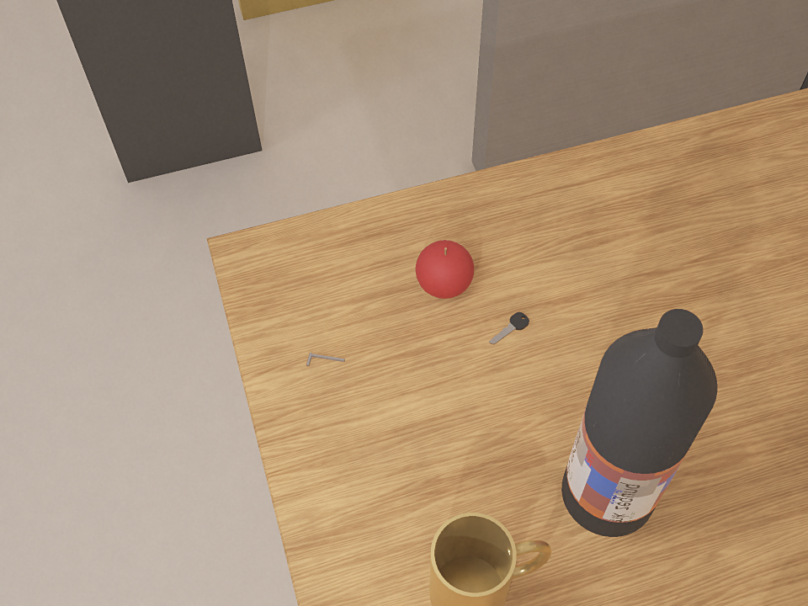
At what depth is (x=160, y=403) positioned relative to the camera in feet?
6.746

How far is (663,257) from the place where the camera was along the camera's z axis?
110.1 cm

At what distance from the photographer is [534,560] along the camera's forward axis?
0.886 m

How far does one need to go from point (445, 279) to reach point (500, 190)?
16.8cm

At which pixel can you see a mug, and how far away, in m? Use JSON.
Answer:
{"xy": [478, 561], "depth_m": 0.927}

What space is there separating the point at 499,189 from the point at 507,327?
0.181 meters

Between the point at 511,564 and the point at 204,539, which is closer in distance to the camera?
the point at 511,564

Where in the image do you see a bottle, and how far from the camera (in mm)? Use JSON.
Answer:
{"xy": [639, 424], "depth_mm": 743}

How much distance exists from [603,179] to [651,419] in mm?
476

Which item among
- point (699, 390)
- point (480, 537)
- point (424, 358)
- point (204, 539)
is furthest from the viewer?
point (204, 539)

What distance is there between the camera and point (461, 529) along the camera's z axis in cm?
86.5

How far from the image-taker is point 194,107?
7.237 feet

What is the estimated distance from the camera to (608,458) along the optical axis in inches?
31.89

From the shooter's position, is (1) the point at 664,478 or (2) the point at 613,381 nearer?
(2) the point at 613,381

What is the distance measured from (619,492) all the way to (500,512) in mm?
143

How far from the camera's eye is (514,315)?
1061 millimetres

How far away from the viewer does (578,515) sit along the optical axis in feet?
3.068

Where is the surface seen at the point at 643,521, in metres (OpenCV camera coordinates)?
(0.217, 0.198, 0.928)

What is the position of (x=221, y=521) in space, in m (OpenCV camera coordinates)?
(-0.343, 0.412, 1.927)
